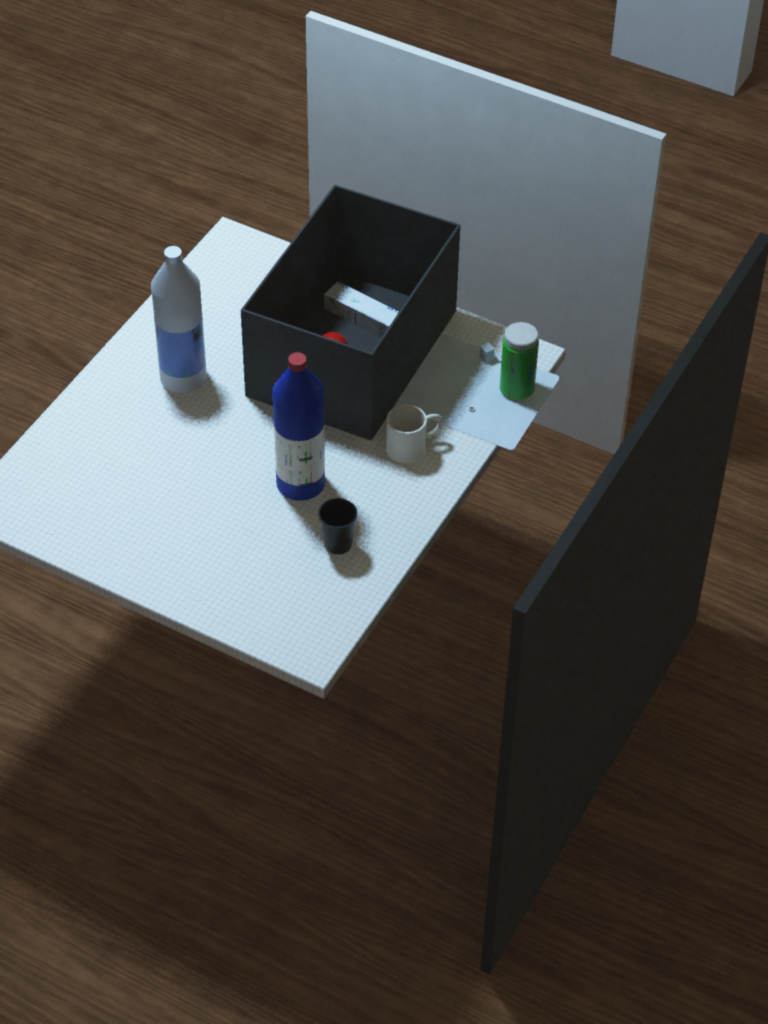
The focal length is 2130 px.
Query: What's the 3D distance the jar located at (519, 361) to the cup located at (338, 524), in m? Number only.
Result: 0.47
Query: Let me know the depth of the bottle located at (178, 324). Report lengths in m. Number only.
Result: 3.83
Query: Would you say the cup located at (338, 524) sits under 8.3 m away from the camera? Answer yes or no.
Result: Yes
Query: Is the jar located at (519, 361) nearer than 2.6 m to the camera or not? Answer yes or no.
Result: No
